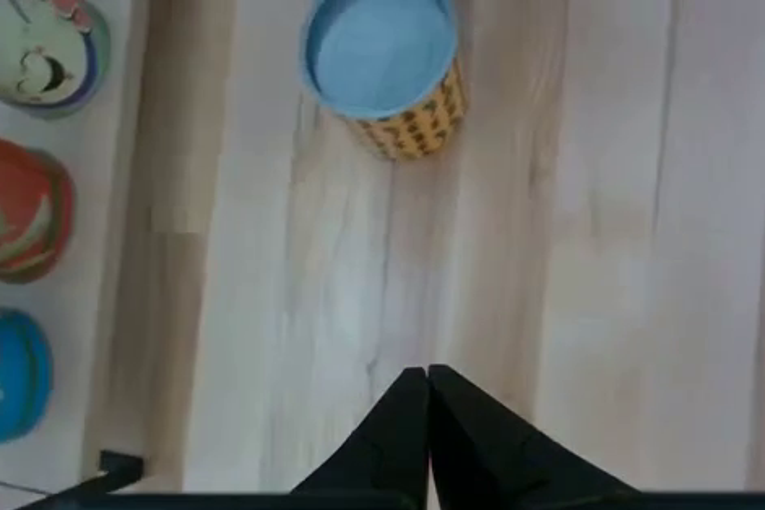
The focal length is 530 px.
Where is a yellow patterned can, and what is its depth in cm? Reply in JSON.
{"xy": [379, 43], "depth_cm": 21.0}
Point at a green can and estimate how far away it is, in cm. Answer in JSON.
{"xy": [21, 47], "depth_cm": 21.0}
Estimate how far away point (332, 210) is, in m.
0.27
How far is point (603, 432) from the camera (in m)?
0.23
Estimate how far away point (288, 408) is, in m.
0.27
